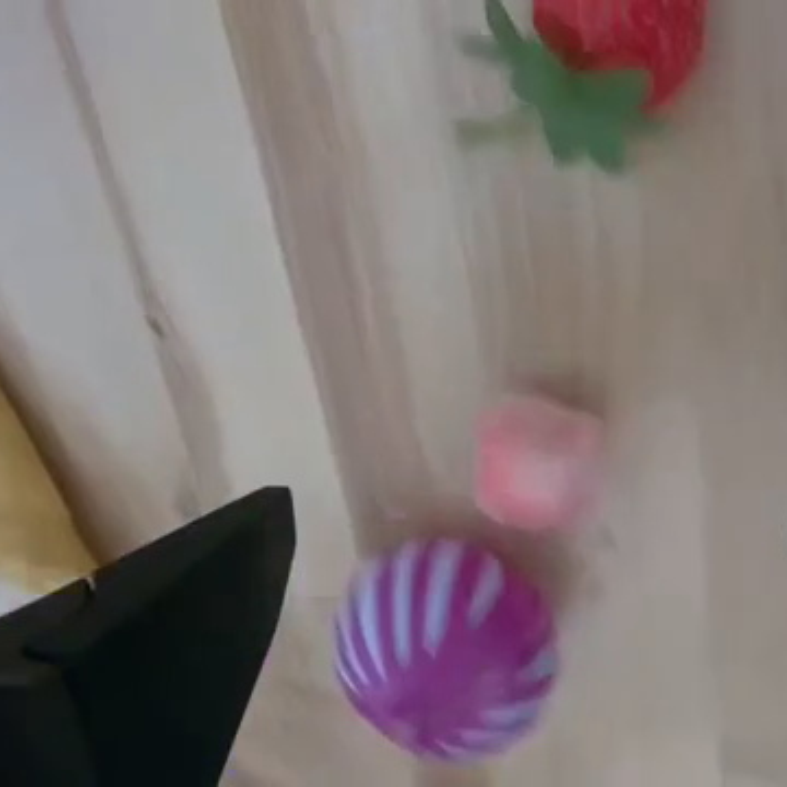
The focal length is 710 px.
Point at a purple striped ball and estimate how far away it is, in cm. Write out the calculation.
Location: (444, 652)
Edge pixels: (337, 649), (556, 649)
Span in pixels = 556 - 337 = 219 px
Physical span ~ 5.1 cm
Depth = focal length * physical span / span in pixels = 710 * 5.1 / 219 = 16.5 cm
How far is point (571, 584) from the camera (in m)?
0.184
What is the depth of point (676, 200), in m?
0.145
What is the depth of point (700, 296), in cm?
15.0
